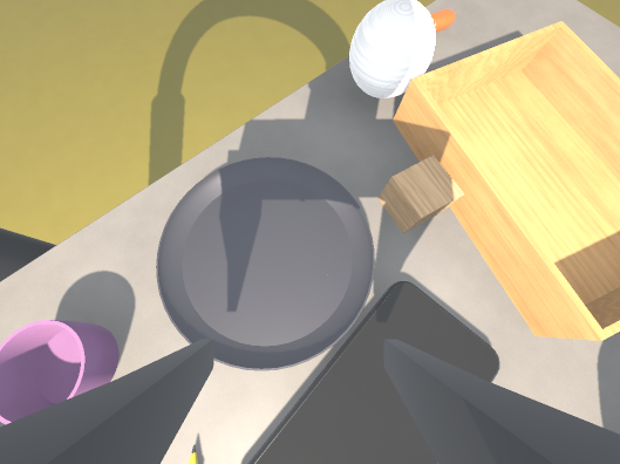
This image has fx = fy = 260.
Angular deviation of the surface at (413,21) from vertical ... 68°
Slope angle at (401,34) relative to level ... 35°
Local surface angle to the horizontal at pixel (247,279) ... 0°
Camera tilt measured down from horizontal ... 71°
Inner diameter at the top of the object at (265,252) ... 13.4 cm
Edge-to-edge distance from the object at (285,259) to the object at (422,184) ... 2.0 cm
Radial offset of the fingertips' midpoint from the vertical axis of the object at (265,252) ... 6.0 cm
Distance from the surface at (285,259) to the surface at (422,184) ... 9.5 cm
